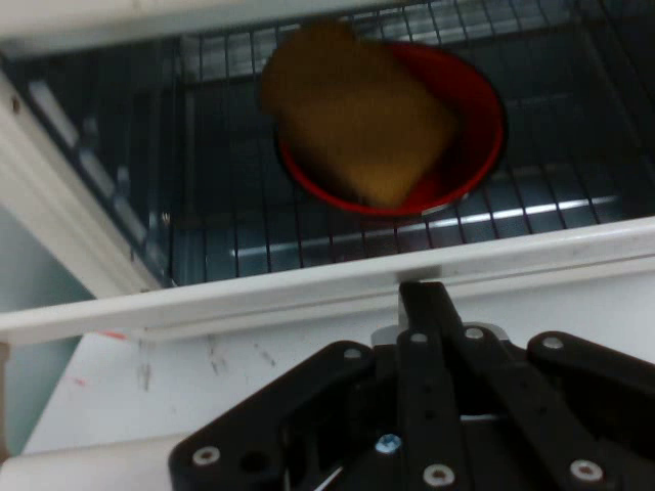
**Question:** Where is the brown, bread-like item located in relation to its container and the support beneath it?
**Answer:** The brown item is in a bowl, which rests on a wire rack.

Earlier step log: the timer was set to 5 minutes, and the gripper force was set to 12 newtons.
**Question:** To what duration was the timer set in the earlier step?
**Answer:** The timer was set to 5 minutes.

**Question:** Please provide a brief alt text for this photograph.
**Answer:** Robot gripper facing a toaster oven-like interior

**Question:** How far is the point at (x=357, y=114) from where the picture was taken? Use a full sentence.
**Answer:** The z-distance from the camera to the point at (x=357, y=114) is 41.5 cm.

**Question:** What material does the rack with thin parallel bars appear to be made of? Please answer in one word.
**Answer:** Metal

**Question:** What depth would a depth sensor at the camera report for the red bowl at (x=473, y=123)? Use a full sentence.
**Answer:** The estimated depth of the red bowl at (x=473, y=123) from the camera is 41.9 cm.

